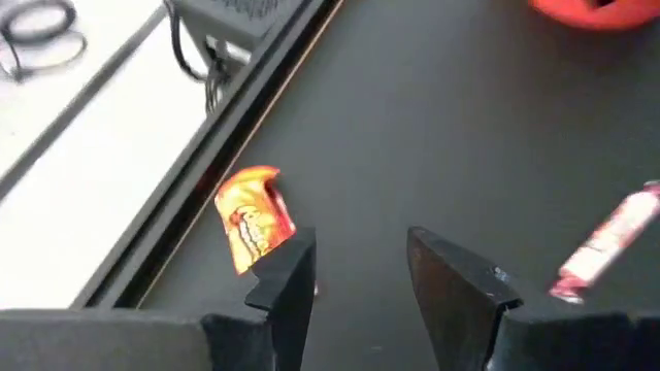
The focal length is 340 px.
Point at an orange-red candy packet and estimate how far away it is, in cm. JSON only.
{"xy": [258, 222], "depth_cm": 16.6}
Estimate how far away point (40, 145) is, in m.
1.180
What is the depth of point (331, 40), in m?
0.230
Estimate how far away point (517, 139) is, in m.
0.196
